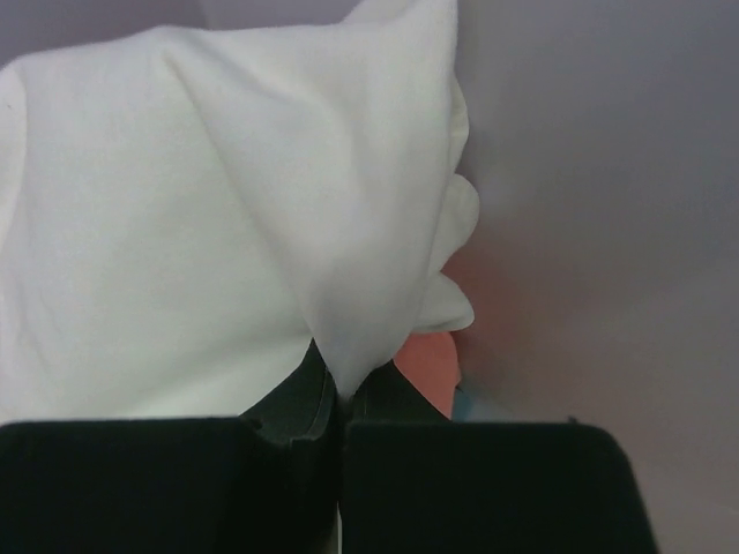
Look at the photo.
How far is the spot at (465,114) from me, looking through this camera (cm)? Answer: 13.8 cm.
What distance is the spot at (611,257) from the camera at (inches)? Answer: 5.2 in.
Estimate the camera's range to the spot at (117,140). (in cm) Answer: 16.7 cm.
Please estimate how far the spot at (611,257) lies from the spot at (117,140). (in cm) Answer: 17.4 cm.
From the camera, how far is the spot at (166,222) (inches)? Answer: 6.6 in.
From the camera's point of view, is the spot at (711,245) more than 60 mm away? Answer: Yep.
